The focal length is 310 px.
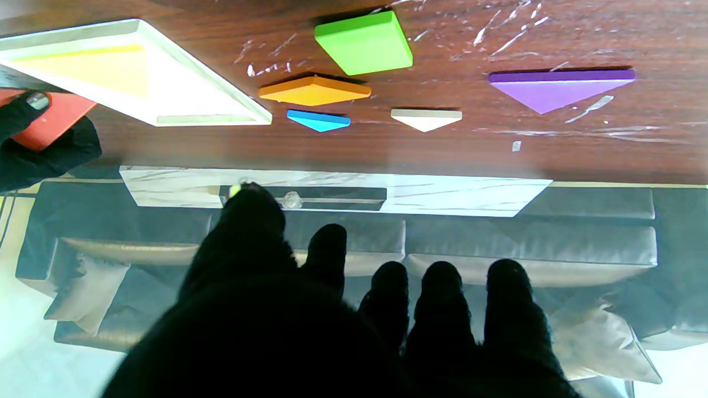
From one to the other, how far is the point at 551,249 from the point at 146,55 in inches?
25.89

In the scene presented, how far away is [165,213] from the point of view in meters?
0.747

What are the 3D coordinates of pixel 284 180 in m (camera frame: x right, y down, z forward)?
(-0.145, -0.040, 0.661)

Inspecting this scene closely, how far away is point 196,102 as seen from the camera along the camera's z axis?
0.956 ft

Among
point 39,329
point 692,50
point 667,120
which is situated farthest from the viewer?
point 39,329

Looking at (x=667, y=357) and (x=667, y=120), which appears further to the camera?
(x=667, y=357)

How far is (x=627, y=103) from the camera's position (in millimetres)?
254

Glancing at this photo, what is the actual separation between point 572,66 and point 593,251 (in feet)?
1.623

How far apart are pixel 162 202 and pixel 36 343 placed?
474 mm

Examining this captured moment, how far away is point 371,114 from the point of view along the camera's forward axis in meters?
0.316

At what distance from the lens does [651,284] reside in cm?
53.7

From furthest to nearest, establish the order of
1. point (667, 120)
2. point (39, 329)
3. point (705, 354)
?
point (39, 329), point (705, 354), point (667, 120)

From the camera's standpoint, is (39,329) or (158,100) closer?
(158,100)

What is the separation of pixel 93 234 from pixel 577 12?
99.5cm

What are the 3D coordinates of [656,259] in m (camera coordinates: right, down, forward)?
(0.539, 0.109, 0.541)

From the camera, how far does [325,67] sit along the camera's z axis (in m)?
0.235

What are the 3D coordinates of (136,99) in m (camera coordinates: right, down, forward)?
(-0.204, -0.094, 0.293)

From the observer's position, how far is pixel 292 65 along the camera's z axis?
0.234m

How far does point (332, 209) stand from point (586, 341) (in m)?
0.527

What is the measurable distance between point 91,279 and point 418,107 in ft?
2.939

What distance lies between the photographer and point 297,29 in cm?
19.3

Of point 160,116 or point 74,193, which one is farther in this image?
point 74,193

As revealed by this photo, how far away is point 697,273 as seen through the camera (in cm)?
52.4
